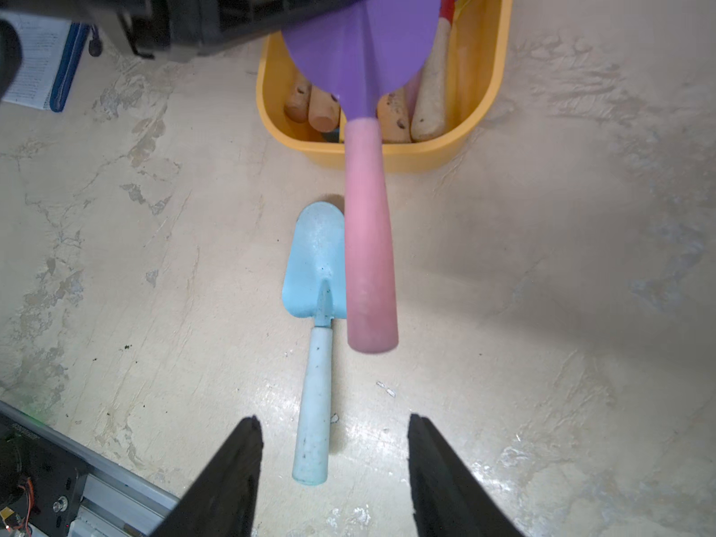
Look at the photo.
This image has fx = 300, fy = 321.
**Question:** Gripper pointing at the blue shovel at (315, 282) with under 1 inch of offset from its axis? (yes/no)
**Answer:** no

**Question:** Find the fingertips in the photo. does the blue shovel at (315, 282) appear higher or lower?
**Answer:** In the photo, the blue shovel at (315, 282) appears higher than the fingertips.

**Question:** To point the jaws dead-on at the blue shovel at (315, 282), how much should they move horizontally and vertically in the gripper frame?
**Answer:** Move 0.6 inches left and 1.6 inches down.

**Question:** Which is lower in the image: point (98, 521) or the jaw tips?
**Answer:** In the image, point (98, 521) appears lower than the jaw tips.

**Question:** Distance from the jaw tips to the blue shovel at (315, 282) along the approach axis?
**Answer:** 6.5 inches more.

